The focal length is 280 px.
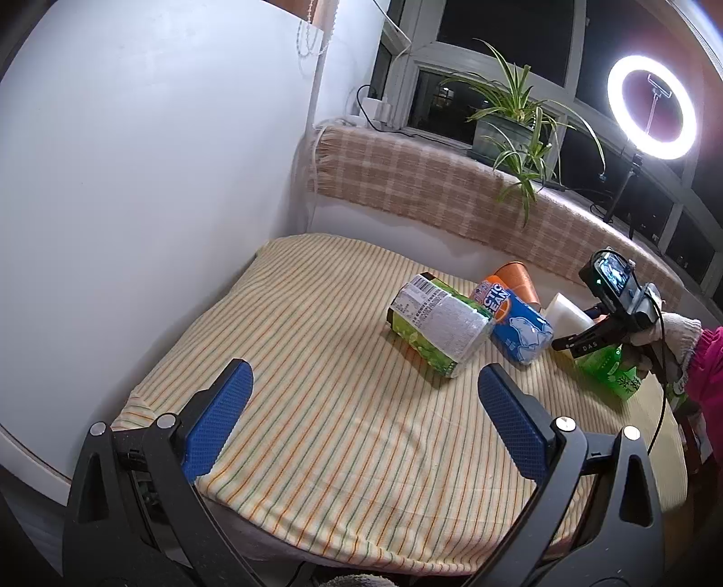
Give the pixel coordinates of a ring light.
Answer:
(651, 106)

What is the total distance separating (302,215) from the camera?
552mm

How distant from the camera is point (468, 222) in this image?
45.9 cm

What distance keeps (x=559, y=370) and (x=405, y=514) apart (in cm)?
30.8

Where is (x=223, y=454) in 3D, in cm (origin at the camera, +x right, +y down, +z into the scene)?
(-11.0, 13.4, 17.0)

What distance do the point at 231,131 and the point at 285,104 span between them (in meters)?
0.127

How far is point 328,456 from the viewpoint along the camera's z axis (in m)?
0.194

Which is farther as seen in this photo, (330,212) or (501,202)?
(330,212)

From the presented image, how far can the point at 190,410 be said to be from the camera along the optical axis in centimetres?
6.9

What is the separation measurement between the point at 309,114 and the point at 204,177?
0.857 feet

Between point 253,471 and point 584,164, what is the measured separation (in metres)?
1.467

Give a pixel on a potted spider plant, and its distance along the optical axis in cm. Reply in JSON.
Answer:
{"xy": [511, 127], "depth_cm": 43.9}

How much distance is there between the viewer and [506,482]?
18.5 centimetres

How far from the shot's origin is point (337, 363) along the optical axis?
27.5 cm

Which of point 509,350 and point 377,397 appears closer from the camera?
point 377,397

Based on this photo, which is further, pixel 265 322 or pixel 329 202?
pixel 329 202

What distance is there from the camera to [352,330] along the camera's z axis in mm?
320

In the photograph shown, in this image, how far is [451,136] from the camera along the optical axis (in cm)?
106.4

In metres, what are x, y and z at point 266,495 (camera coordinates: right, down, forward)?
(-0.071, 0.156, 0.155)
